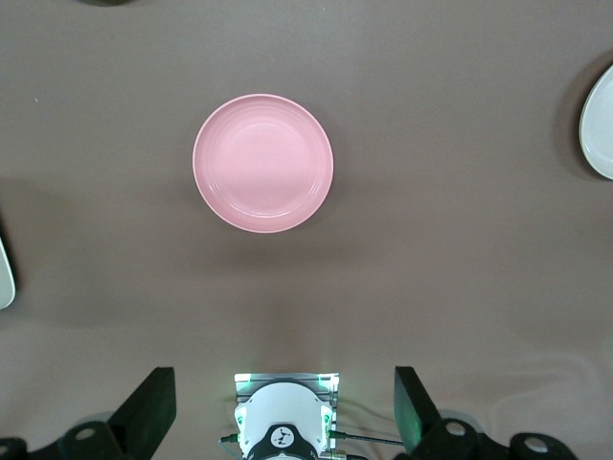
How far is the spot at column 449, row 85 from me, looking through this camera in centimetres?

It's 51.9 cm away.

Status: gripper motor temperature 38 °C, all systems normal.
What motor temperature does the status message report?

38 °C

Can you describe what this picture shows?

A pink plate lies on a plain grey-brown surface, with white objects partly visible at the left and right edges and a black and white gripper at the bottom.

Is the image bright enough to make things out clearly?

Yes, it is well lit

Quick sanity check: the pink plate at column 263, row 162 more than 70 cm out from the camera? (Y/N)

N

